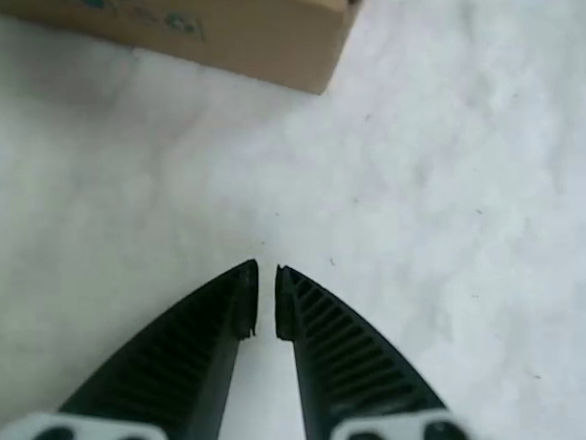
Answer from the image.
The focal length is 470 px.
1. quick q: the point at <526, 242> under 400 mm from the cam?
yep
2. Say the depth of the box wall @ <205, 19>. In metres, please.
0.119 m
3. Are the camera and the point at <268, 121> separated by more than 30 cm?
nope
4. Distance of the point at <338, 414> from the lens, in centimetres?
8.3 cm
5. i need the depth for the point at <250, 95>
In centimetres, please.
15.5 cm
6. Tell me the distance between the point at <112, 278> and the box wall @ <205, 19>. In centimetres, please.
8.2 cm
